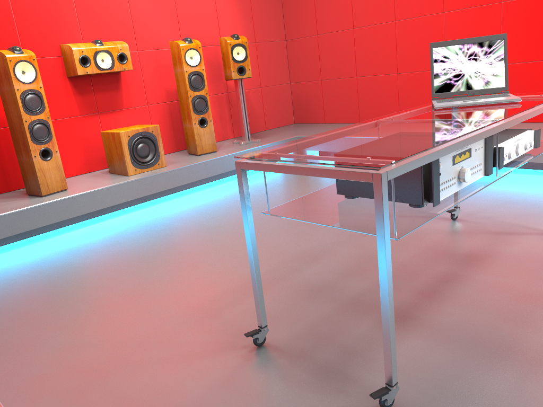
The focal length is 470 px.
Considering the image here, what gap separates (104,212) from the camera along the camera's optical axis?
3.72 meters

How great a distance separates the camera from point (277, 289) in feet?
6.90

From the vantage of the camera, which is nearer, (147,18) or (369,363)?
(369,363)

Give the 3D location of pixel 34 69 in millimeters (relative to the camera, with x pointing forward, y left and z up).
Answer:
(3291, 1657, 941)

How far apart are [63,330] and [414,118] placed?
1682mm

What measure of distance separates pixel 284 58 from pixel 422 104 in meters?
1.87

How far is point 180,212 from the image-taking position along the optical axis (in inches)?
139

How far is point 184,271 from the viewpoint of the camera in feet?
7.97

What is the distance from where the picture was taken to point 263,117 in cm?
557

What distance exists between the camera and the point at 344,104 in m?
5.31

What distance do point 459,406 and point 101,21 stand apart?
407 centimetres

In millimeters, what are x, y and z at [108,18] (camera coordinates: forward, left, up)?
(4154, 1436, 1632)

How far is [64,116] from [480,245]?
3.38m

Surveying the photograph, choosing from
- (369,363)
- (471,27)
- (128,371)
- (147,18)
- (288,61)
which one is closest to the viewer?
(369,363)

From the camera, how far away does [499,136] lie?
6.27 feet

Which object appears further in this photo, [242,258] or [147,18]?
[147,18]

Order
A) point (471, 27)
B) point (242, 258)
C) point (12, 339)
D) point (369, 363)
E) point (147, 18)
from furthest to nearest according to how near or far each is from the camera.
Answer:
point (147, 18) > point (471, 27) > point (242, 258) > point (12, 339) > point (369, 363)

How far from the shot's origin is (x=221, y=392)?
146 cm

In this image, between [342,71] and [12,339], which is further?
[342,71]

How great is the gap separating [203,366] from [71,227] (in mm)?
2273

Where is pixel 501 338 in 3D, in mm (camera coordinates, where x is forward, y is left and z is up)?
(1560, -764, -449)

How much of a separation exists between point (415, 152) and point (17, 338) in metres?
1.75

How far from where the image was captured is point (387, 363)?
4.19ft
